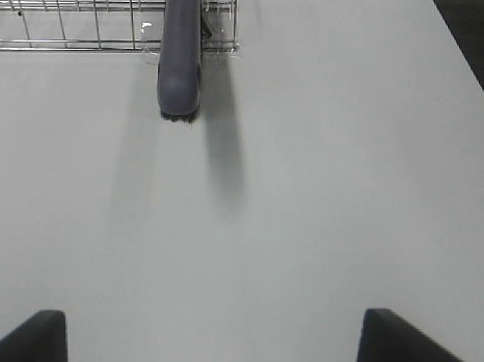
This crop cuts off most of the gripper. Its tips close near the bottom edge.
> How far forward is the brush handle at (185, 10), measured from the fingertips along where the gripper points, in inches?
14.6 inches.
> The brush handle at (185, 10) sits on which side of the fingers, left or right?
Left.
